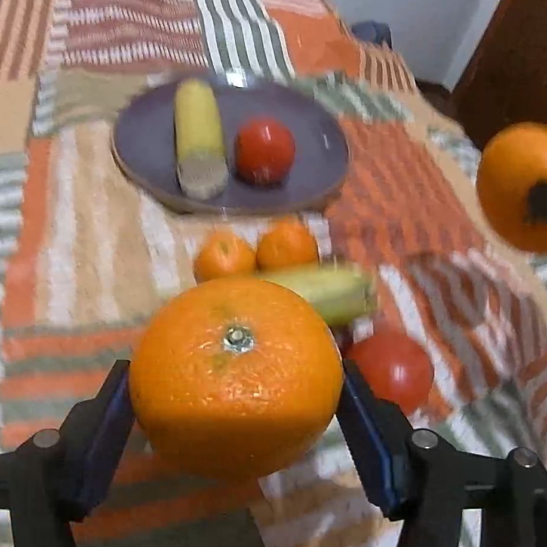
(1) Pushing a blind up over this picture from the bottom, which disappears first: the red tomato at (264, 149) or the long squash?
Solution: The long squash
(2) In OpenGL-style texture coordinates with v = 0 at the bottom of the image, which has the greater v, the long squash or the red tomato at (264, 149)?
Solution: The red tomato
